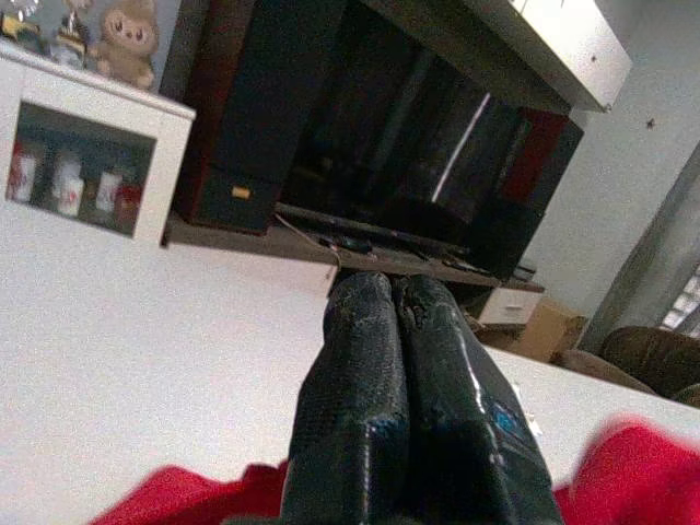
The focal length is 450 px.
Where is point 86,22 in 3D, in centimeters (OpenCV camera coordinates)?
(-62.5, -55.9, 103.8)

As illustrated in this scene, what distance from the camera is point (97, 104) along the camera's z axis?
2.886 ft

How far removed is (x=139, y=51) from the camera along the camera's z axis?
110.0cm

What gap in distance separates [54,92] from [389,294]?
1.001 meters

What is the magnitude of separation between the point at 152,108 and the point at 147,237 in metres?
0.287

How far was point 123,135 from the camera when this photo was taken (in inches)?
36.63

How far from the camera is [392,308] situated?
8.0 cm

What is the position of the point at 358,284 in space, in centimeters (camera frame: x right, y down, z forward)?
(0.1, 0.5, 8.5)

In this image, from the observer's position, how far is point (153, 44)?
44.15 inches

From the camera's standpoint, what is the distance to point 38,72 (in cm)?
81.7

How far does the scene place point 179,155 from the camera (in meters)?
1.003

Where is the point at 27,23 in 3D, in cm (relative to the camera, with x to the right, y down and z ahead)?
(-71.1, -51.8, 97.1)

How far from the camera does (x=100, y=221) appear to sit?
1.005m

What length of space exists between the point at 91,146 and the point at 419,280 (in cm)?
103.4

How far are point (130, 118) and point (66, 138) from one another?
13.0 cm

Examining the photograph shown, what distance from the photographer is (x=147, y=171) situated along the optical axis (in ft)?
3.229

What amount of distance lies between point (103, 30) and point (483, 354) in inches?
50.95

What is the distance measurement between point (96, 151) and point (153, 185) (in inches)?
5.00
